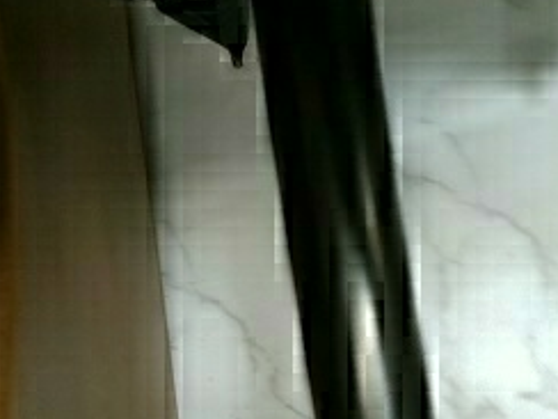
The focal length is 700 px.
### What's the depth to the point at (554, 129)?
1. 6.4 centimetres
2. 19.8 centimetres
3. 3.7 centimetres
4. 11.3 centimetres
2.

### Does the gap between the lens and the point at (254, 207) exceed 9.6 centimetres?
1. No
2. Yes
2.

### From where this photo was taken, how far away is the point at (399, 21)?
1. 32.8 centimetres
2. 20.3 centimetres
2.

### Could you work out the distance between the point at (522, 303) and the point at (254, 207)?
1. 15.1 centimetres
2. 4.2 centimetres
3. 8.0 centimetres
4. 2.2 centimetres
3.

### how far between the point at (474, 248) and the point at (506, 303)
1.8 centimetres

